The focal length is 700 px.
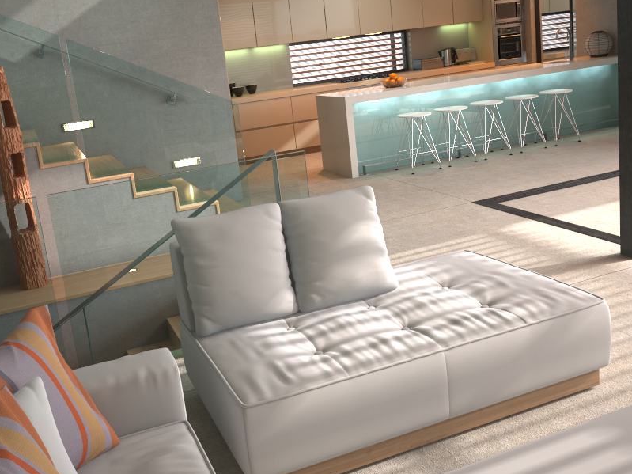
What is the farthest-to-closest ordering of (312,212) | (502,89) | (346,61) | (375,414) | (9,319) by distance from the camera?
(346,61), (502,89), (9,319), (312,212), (375,414)

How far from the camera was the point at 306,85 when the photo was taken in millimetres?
10209

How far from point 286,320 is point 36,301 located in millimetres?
1249

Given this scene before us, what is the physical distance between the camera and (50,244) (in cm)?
526

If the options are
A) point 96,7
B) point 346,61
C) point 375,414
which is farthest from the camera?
point 346,61

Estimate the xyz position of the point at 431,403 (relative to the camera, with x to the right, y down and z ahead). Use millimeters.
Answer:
(423, 608, 2640)

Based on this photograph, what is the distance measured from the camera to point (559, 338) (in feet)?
9.28

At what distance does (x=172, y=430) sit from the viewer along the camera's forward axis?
2.24 m

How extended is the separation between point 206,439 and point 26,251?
1.24m

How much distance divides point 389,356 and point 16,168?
3.56 metres

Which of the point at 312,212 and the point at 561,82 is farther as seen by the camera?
the point at 561,82

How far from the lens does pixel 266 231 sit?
119 inches

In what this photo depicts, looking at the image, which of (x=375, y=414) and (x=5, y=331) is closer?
(x=375, y=414)

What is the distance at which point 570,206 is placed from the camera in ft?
19.1

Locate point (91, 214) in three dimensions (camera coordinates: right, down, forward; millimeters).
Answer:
(-1092, -107, 3354)

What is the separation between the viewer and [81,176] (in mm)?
5242

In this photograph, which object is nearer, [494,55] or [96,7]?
[96,7]

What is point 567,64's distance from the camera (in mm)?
8596

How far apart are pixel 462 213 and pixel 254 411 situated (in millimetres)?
3885

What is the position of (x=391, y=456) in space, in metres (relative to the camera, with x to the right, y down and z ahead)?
(0.28, 0.82, 2.70)

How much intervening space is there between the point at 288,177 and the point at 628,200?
2185mm

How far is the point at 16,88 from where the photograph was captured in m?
5.00

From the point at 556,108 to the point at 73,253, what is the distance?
715 cm
